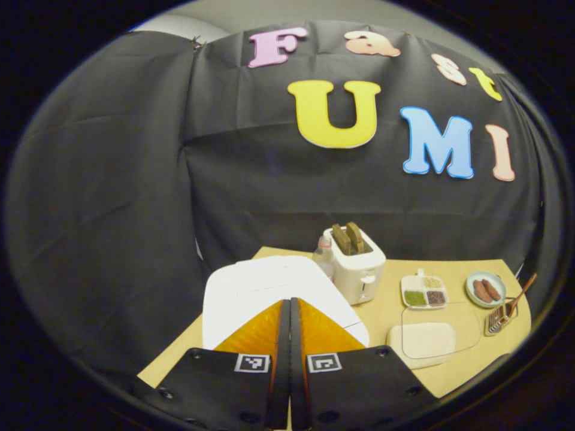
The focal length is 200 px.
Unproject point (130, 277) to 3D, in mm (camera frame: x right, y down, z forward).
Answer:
(-629, 277, 533)

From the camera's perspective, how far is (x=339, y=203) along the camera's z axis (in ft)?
2.417

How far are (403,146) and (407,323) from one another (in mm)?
680

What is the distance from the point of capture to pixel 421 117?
0.503 metres

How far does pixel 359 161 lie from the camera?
661mm

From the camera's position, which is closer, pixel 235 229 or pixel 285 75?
pixel 285 75

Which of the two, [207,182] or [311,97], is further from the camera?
[207,182]

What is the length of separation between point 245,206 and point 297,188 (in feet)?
0.826

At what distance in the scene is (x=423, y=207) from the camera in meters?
0.642

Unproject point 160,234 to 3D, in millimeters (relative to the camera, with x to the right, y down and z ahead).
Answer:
(-559, 95, 705)

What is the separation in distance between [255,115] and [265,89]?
14.6 cm

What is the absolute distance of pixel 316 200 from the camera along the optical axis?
75.4 cm

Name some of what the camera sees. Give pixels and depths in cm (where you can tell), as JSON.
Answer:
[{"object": "tan counter", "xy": [468, 371]}, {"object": "divided dish", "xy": [423, 291], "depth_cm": 46.6}, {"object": "white rice cooker", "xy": [258, 284]}, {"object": "wooden spoon", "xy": [514, 302]}]

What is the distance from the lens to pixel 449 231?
0.623 meters

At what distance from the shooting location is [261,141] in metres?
0.723

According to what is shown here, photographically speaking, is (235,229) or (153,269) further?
(235,229)

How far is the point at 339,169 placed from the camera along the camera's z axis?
69.2cm

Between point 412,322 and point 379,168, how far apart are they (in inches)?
23.94
